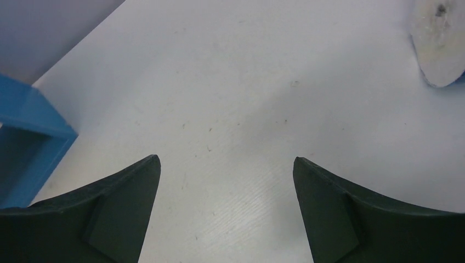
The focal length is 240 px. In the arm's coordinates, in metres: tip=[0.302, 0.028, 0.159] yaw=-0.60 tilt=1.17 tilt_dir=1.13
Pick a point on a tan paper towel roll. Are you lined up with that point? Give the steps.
Tan paper towel roll: pixel (438, 23)
Spot straight below the gripper: (273, 178)
Offset right in the picture ≈ 0.170 m
Offset up in the picture ≈ 0.131 m
Picture right, in the arm's axes = (cos(yaw), sin(yaw)) = (cos(-0.60), sin(-0.60)) = (0.825, -0.565)
Picture up, in the arm's axes = (-sin(yaw), cos(yaw)) = (0.565, 0.825)
Move = offset right × picture right + offset up × picture up = 0.170 × (0.825, -0.565) + 0.131 × (0.565, 0.825) = (0.214, 0.012) m
New position = tip + move = (0.302, 0.028) + (0.214, 0.012) = (0.516, 0.040) m
Length of the move = √(0.214² + 0.012²) = 0.214 m
Lined up (within 0.02 m)? 0.214 ≥ 0.02, so no
